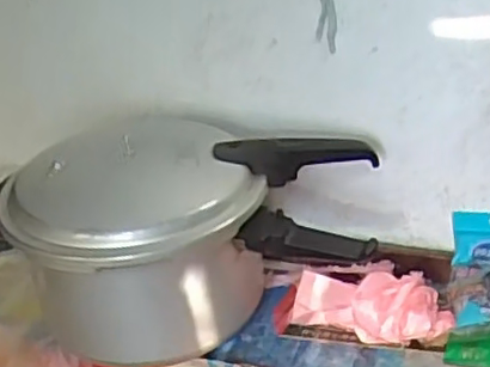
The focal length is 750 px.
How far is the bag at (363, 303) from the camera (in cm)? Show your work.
Edges: (294, 294), (453, 317)
Actual size ≈ 18.3 cm
Apparent size = sqrt((453 - 294)^2 + (317 - 294)^2) = 161 px
Distance = focal length * actual size / apparent size = 750 * 18.3 / 161 = 85.2 cm
